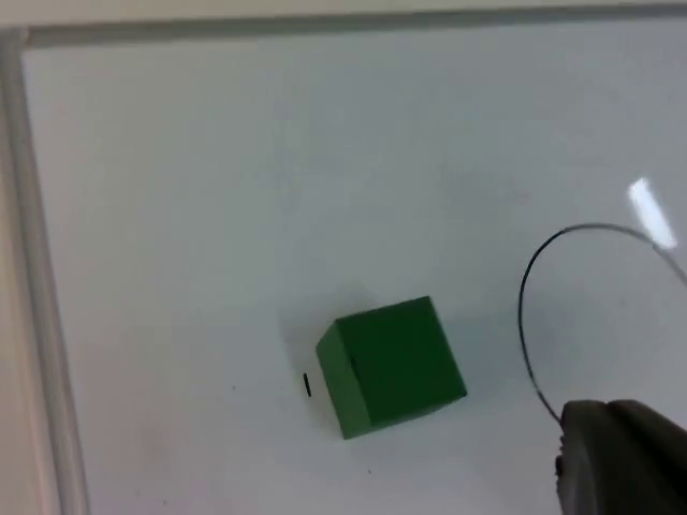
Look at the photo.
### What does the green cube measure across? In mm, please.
64 mm

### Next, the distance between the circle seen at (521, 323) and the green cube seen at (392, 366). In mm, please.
117 mm

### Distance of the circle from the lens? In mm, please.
378 mm

